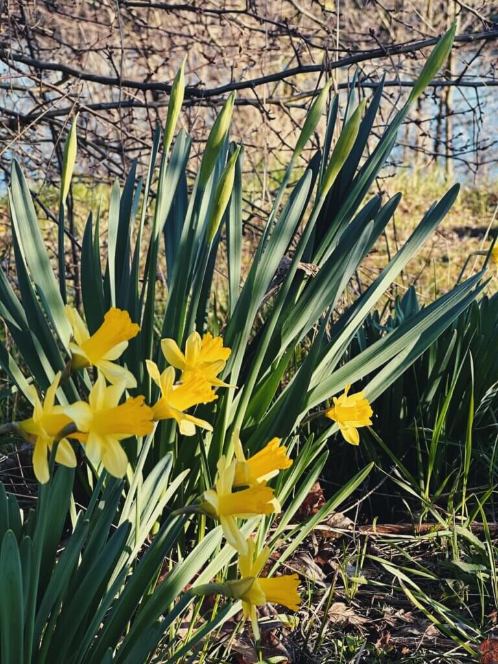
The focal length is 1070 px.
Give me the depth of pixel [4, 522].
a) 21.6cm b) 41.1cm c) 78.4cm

c

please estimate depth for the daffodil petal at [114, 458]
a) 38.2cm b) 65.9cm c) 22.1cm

b

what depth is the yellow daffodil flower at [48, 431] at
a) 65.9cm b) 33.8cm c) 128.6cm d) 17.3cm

a

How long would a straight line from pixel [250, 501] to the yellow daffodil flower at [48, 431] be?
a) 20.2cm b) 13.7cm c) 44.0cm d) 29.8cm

b

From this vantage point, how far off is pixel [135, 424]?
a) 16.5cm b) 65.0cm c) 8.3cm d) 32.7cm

b

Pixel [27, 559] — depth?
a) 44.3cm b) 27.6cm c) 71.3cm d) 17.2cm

c

